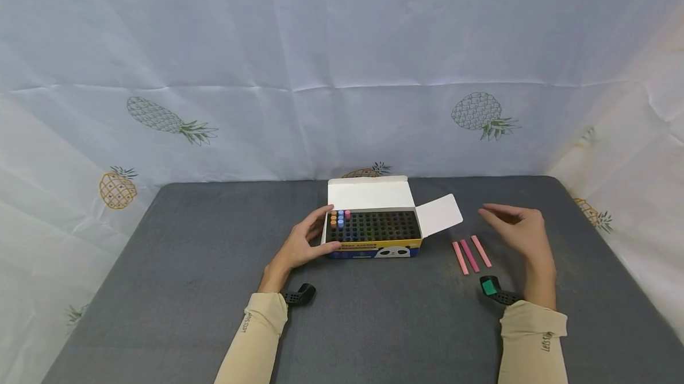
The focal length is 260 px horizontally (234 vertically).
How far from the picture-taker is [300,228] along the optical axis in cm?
50.0

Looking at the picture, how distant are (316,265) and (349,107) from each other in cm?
34.7

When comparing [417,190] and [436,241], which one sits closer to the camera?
[436,241]

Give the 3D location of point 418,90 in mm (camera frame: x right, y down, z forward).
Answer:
(138, -203, 477)

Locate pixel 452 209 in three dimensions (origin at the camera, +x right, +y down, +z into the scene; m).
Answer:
(0.194, 0.035, 0.462)

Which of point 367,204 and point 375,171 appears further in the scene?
point 375,171

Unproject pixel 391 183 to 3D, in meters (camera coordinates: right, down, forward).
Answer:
(0.106, -0.019, 0.565)

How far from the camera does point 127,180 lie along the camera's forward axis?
0.654m

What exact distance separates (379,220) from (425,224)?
0.286 ft

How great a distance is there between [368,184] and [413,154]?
5.42 inches

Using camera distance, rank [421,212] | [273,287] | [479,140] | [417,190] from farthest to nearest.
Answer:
[417,190], [479,140], [421,212], [273,287]

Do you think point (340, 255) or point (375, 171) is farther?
point (375, 171)

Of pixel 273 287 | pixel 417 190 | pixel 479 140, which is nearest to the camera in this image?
pixel 273 287

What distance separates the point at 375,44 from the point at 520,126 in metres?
0.356

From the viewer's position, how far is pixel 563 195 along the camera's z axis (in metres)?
0.618

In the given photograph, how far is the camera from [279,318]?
42.0 centimetres

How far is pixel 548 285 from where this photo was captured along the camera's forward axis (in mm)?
379

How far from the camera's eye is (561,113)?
1.664 feet

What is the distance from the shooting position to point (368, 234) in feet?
1.629

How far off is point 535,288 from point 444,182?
0.354 metres

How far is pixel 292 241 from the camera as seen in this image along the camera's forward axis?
19.08 inches

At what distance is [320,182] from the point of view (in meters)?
0.665

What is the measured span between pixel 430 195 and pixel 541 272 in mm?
297
